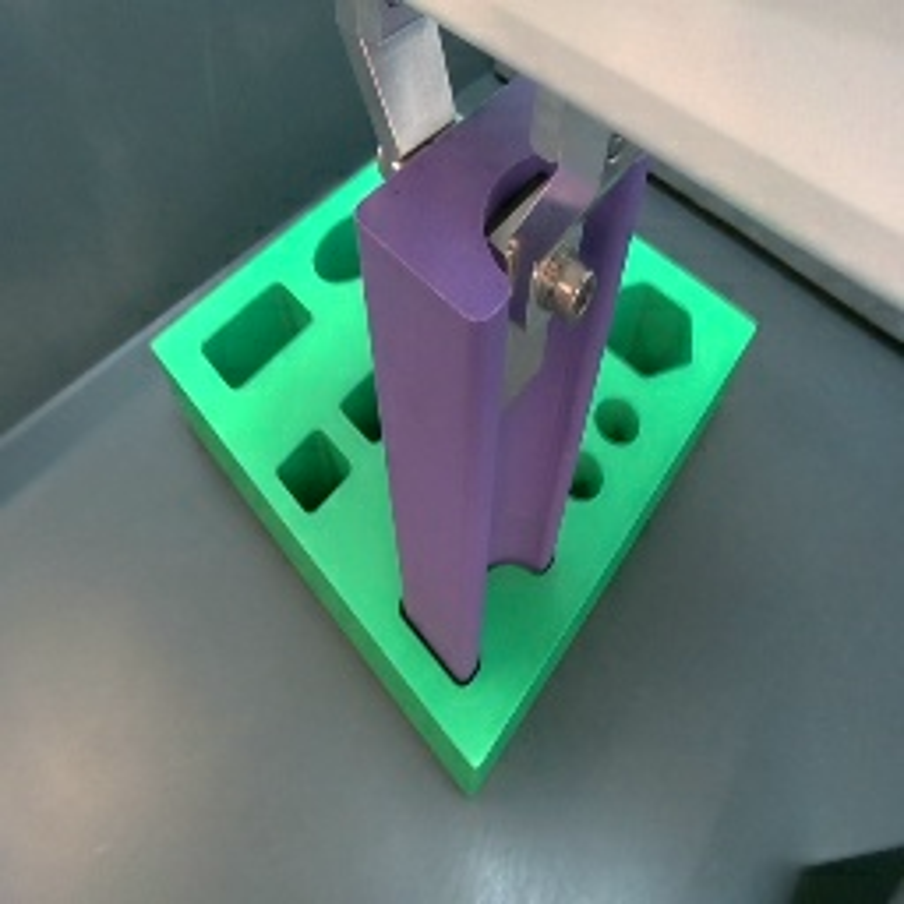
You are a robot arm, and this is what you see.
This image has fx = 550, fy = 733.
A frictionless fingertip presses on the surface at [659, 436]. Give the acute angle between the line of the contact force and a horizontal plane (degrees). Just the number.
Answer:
90
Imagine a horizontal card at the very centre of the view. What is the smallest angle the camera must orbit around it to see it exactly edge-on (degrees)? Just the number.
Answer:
56
